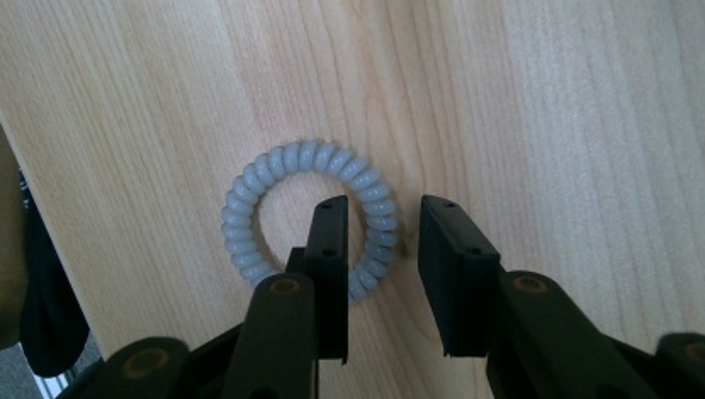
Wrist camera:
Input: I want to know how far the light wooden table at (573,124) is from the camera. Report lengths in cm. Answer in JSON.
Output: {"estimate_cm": 10.3}
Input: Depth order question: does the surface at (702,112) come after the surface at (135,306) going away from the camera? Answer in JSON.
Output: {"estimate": false}
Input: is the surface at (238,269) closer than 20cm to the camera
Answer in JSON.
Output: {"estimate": true}
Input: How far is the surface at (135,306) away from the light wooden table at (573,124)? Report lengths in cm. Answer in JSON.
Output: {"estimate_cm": 15.3}
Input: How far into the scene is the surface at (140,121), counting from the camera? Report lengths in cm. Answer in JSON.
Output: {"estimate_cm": 11.5}
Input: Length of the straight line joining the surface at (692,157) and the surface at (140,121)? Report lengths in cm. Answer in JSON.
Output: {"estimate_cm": 16.2}
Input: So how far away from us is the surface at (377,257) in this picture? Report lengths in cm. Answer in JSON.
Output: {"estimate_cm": 11.2}
